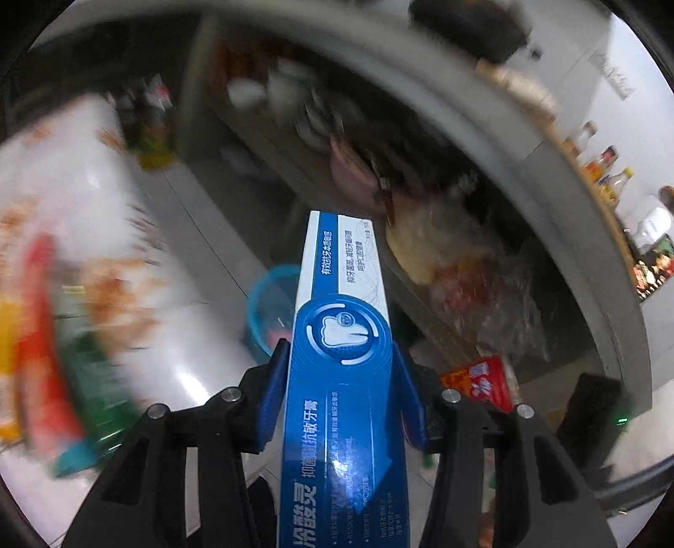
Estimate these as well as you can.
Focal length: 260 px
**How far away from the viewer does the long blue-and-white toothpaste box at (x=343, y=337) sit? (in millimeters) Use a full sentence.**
Looking through the camera, the long blue-and-white toothpaste box at (x=343, y=337) is about 125 millimeters away.

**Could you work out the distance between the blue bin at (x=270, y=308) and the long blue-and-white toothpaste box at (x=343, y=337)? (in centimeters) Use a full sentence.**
Between the blue bin at (x=270, y=308) and the long blue-and-white toothpaste box at (x=343, y=337), the distance is 62.6 centimeters.

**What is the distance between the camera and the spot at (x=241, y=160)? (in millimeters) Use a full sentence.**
The distance between the lens and the spot at (x=241, y=160) is 983 millimeters.

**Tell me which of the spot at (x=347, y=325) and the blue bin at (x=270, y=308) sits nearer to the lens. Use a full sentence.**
Measured from the camera, the closer of the spot at (x=347, y=325) and the blue bin at (x=270, y=308) is the spot at (x=347, y=325).

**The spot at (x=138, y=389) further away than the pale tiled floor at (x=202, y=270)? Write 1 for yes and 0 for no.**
0

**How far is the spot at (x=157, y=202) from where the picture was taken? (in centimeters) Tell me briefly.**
The spot at (x=157, y=202) is at a depth of 74.2 centimeters.

